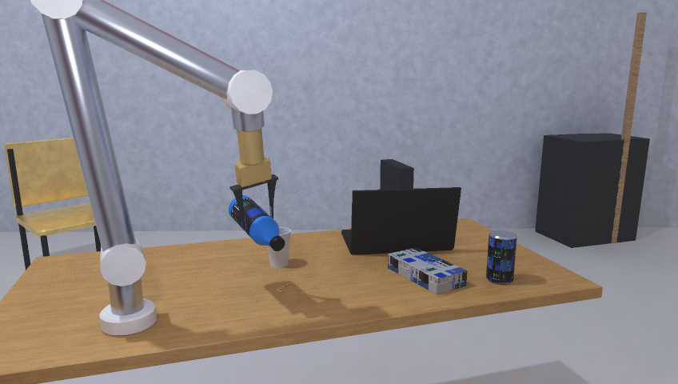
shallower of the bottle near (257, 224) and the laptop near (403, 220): the bottle
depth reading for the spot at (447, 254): 1.44 m
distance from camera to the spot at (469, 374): 2.05 m
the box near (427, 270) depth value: 1.21 m
